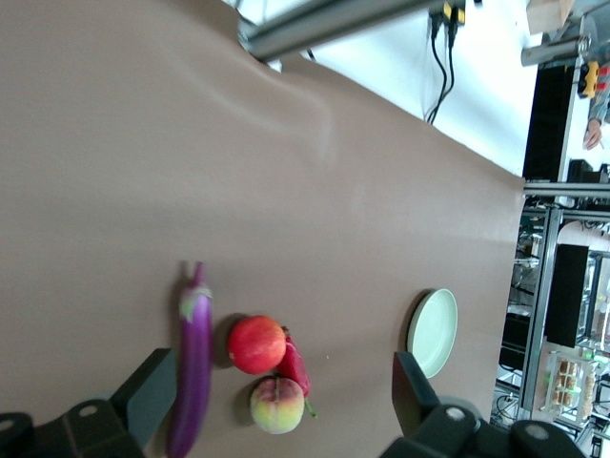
Q: Tell me how wide the apple at (x=276, y=400) is. Answer in cm.
A: ~8.1 cm.
Q: How far are the apple at (x=276, y=400) and the eggplant at (x=189, y=407) from each other? Answer in cm.
A: ~13.1 cm.
Q: What's the depth to the eggplant at (x=189, y=407)? Answer in cm.
A: ~45.2 cm.
Q: Distance of the apple at (x=276, y=400) from the lens? Answer in cm.
A: ~53.0 cm.
